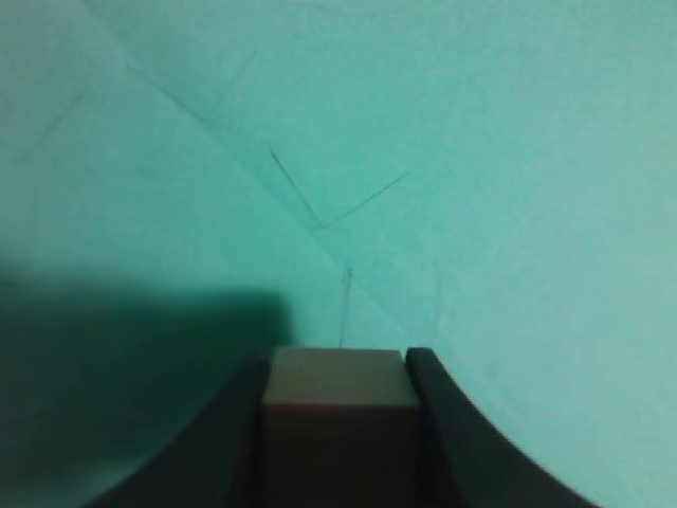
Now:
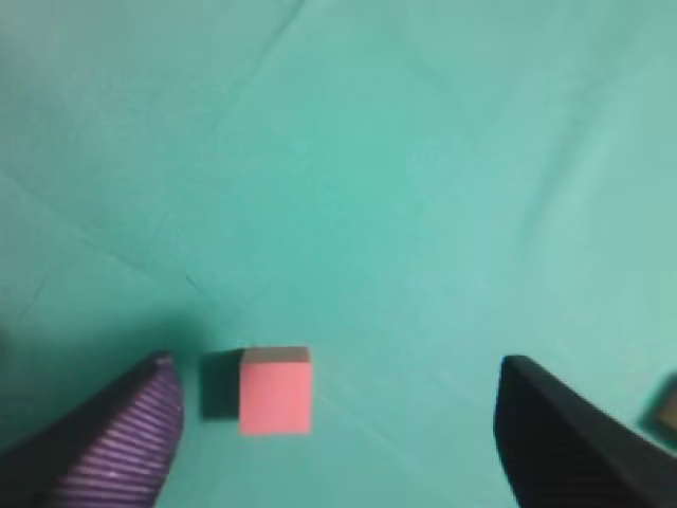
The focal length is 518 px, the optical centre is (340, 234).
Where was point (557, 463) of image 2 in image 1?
on the gripper
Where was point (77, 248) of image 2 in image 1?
[111, 72]
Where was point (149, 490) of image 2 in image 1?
on the gripper
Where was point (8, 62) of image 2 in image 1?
out of view
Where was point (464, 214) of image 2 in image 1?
out of view
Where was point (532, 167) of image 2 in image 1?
out of view
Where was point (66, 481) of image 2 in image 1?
on the gripper
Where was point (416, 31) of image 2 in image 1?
out of view
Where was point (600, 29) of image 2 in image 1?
out of view
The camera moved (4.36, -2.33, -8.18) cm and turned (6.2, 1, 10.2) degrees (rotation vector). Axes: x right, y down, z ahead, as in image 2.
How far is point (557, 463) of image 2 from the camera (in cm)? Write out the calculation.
Same point in image 1: it moves with the camera, so can't triangulate
Depth by eye ≈ 8.4 cm
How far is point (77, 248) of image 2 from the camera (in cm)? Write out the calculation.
Same point in image 1: (111, 72)
Lens distortion: small
Corrected for the turn = (111, 72) rotated by (-6.2, -1, -10.2) degrees = (86, 173)
Shift in y = 173 - 248 = -75 px
Pixels from centre = 173 - 234 = -61 px
Depth = (focal length × move down - pixels from centre × move ahead) / shift = (518 × (-2.33) - (-61) × (-8.18)) / (-75) = (-1206.94 - 498.98) / (-75) = -1705.92 / (-75) = 22.7 cm
